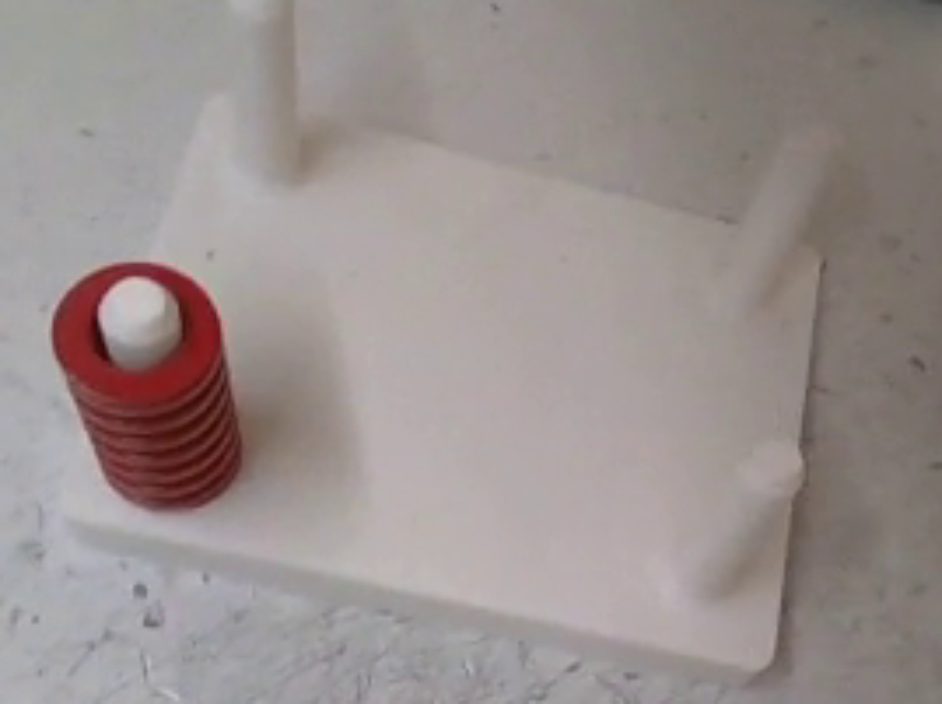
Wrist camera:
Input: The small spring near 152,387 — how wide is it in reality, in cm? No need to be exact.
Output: ~3 cm.
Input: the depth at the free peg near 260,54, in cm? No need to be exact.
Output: ~29 cm.
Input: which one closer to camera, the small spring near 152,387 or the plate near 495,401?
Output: The small spring.
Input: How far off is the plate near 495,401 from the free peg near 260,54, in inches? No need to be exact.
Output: ~4 in.
